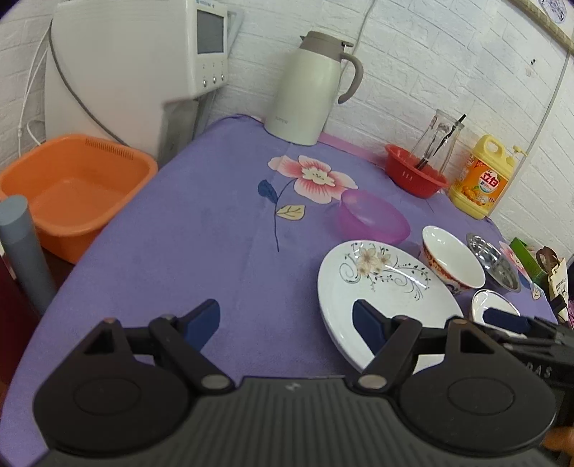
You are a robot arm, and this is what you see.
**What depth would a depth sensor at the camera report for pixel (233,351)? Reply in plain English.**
I'd estimate 18.1 cm.

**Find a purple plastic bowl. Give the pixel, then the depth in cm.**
(373,217), 37.0 cm

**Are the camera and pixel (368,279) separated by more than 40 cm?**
no

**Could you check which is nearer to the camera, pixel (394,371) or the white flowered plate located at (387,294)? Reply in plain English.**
Pixel (394,371).

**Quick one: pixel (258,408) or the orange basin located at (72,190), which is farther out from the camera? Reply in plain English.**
I think the orange basin located at (72,190).

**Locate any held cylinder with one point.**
No held cylinder in view, so I can't say.

